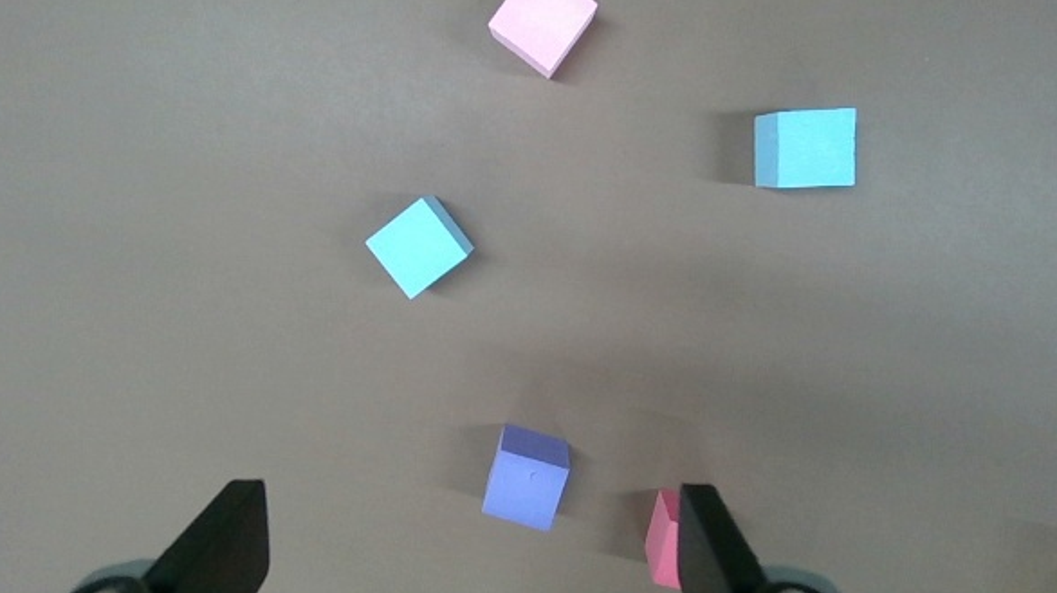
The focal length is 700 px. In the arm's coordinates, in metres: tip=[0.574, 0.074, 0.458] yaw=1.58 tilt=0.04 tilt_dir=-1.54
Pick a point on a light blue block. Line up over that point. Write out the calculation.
Light blue block: at (421, 244)
Spot straight below the gripper: (525, 283)
Error right in the image ≈ -0.083 m
Error up in the image ≈ 0.041 m
Image right, in the arm's axes = (cos(yaw), sin(yaw)) = (cos(1.58), sin(1.58)) = (-0.009, 1.000)
Image up, in the arm's axes = (-sin(yaw), cos(yaw)) = (-1.000, -0.009)
Move = error right × image right + error up × image up = -0.083 × (-0.009, 1.000) + 0.041 × (-1.000, -0.009) = (-0.040, -0.083) m
Target = tip + move = (0.574, 0.074) + (-0.040, -0.083) = (0.534, -0.009) m
Length of the move = √((-0.040)² + (-0.083)²) = 0.092 m
Lined up before the move (within 0.02 m)? 0.092 ≥ 0.02, so no
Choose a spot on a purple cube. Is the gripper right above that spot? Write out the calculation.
Purple cube: at (533, 460)
Spot straight below the gripper: (525, 283)
Error right in the image ≈ 0.004 m
Error up in the image ≈ -0.144 m
Image right, in the arm's axes = (cos(yaw), sin(yaw)) = (cos(1.58), sin(1.58)) = (-0.009, 1.000)
Image up, in the arm's axes = (-sin(yaw), cos(yaw)) = (-1.000, -0.009)
Move = error right × image right + error up × image up = 0.004 × (-0.009, 1.000) + (-0.144) × (-1.000, -0.009) = (0.144, 0.005) m
Target = tip + move = (0.574, 0.074) + (0.144, 0.005) = (0.718, 0.079) m
Length of the move = √(0.144² + 0.005²) = 0.144 m
Lined up (within 0.02 m)? 0.144 ≥ 0.02, so no
